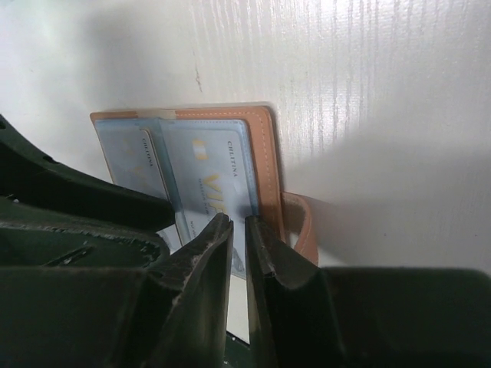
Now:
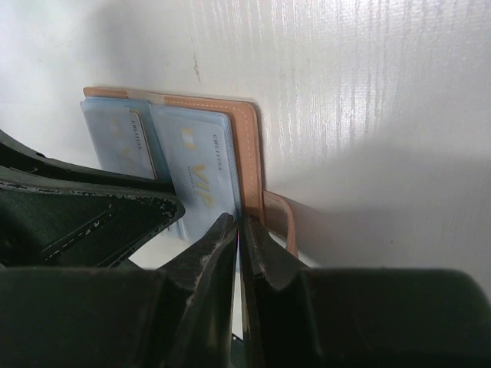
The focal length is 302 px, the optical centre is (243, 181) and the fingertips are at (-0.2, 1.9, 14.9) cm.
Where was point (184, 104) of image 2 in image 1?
[196, 116]
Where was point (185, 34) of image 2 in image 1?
[186, 48]
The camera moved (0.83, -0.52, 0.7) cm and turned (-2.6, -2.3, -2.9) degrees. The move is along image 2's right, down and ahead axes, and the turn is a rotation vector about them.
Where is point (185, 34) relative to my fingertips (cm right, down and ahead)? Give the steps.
Same point in image 1: (186, 48)
Lens distortion: small
With the camera's turn undone = (186, 48) rotated by (2.6, 2.3, 2.9) degrees = (205, 30)
Parallax in x = 205 − 185 = 20 px
Pixels from centre = 205 − 243 = -38 px
Depth = (focal length × move right − pixels from centre × move ahead) / parallax = (302 × 0.83 − (-38) × 0.7) / 20 = (250.66 − (-26.6)) / 20 = 277.26 / 20 = 13.9 cm
Right of the camera = (x − centre x) × depth / focal length = (185 − 243) × 13.9 / 302 = -2.7 cm
Down from the camera = (y − centre y) × depth / focal length = (34 − 181) × 13.9 / 302 = -6.8 cm
From the fingertips = (right, down, depth) − fingertips = (-2.7, -6.8, 13.9) − (-0.2, 1.9, 14.9) = (-2.5, -8.7, -1.0) cm
If I closed now, would that point be between the fingertips? no
